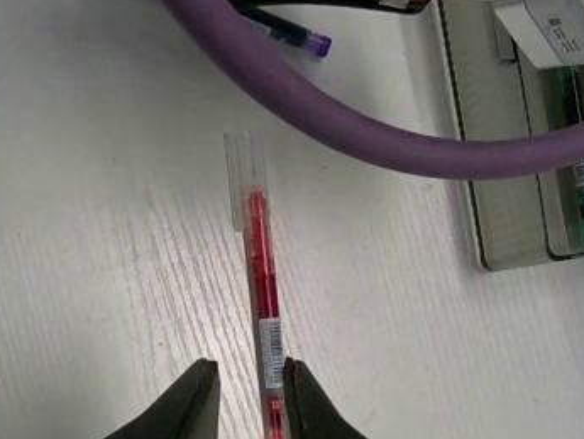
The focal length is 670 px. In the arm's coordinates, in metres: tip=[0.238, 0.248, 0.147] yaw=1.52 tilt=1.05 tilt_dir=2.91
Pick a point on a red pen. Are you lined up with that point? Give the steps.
Red pen: pixel (246, 158)
Going straight down, the gripper lands at: (166, 384)
Offset right in the image ≈ 0.032 m
Offset up in the image ≈ 0.101 m
Image right, in the arm's axes = (cos(yaw), sin(yaw)) = (cos(1.52), sin(1.52)) = (0.051, 0.999)
Image up, in the arm's axes = (-sin(yaw), cos(yaw)) = (-0.999, 0.051)
Move = offset right * image right + offset up * image up = 0.032 * (0.051, 0.999) + 0.101 * (-0.999, 0.051) = (-0.099, 0.037) m
Target = tip + move = (0.238, 0.248) + (-0.099, 0.037) = (0.139, 0.285) m
Length of the move = sqrt((-0.099)^2 + 0.037^2) = 0.106 m
Lined up (within 0.02 m)? 0.106 >= 0.02, so no
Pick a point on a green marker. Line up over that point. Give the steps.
Green marker: pixel (572, 107)
Going straight down, the gripper lands at: (166, 384)
Offset right in the image ≈ 0.203 m
Offset up in the image ≈ 0.144 m
Image right, in the arm's axes = (cos(yaw), sin(yaw)) = (cos(1.52), sin(1.52)) = (0.051, 0.999)
Image up, in the arm's axes = (-sin(yaw), cos(yaw)) = (-0.999, 0.051)
Move = offset right * image right + offset up * image up = 0.203 * (0.051, 0.999) + 0.144 * (-0.999, 0.051) = (-0.134, 0.210) m
Target = tip + move = (0.238, 0.248) + (-0.134, 0.210) = (0.104, 0.458) m
Length of the move = sqrt((-0.134)^2 + 0.210^2) = 0.249 m
Lined up already (within 0.02 m)? 0.249 >= 0.02, so no
